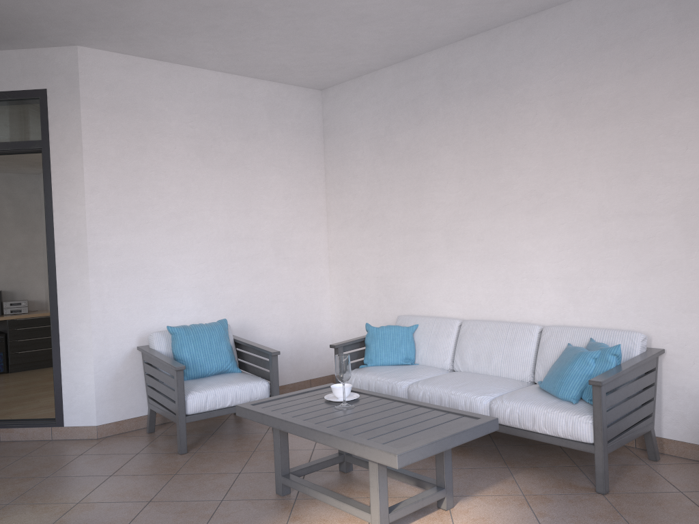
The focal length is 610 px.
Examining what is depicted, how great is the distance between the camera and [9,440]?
4.52 metres

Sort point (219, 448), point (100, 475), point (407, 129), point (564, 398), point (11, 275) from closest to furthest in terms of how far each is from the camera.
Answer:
point (564, 398) < point (100, 475) < point (219, 448) < point (407, 129) < point (11, 275)

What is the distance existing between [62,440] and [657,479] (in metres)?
3.99

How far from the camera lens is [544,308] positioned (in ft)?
13.9

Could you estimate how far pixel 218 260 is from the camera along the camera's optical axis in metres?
5.16

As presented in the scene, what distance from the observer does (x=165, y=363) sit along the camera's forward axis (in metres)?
4.14

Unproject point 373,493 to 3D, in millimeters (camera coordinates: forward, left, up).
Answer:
(2727, -109, -1044)

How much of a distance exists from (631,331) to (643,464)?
77cm

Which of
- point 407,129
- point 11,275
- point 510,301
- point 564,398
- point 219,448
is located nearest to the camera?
point 564,398

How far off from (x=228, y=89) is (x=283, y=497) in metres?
3.48

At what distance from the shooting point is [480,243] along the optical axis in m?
4.61

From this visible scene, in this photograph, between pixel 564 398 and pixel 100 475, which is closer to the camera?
pixel 564 398

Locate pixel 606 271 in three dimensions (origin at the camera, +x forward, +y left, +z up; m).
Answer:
(3.89, -1.65, -0.06)

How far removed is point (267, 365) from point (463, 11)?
114 inches

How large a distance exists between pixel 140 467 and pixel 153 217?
1.92 meters

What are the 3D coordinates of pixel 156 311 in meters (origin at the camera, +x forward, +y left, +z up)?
(4.80, 1.53, -0.39)

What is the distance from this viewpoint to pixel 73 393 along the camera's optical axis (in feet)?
14.7

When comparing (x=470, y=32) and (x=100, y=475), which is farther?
(x=470, y=32)

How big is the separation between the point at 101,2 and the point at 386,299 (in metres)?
3.16

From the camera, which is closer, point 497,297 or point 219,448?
point 219,448

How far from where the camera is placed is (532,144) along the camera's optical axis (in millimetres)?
4251

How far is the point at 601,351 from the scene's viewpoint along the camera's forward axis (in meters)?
3.41

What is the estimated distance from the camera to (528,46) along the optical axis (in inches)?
167
